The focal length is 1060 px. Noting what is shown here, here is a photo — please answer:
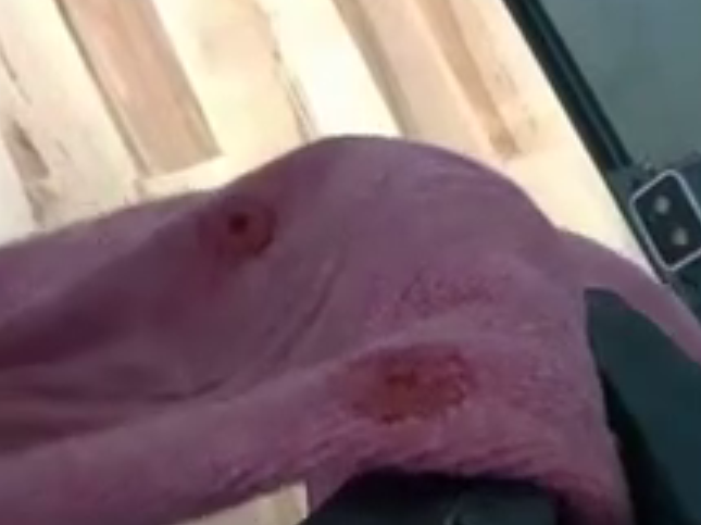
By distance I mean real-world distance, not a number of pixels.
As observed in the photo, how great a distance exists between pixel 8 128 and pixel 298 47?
0.14 meters

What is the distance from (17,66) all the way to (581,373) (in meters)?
0.46

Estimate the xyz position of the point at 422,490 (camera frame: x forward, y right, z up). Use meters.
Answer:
(0.067, 0.005, -0.014)

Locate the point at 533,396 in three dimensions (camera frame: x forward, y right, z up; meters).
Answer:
(0.079, 0.014, -0.010)

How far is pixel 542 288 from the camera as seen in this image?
0.315 feet

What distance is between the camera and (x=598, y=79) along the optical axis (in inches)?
63.75

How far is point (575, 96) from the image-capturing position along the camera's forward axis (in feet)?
1.86

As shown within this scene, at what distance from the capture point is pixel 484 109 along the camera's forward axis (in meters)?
0.55

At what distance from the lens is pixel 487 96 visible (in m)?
0.55

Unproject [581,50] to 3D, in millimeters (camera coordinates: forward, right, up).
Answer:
(1630, 368, 337)

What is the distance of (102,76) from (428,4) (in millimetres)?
177

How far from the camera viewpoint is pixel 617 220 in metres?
0.55

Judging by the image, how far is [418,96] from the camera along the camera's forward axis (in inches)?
21.41

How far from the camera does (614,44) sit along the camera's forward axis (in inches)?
65.19

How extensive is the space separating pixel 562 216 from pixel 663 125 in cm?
116.3

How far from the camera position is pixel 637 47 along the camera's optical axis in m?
1.66
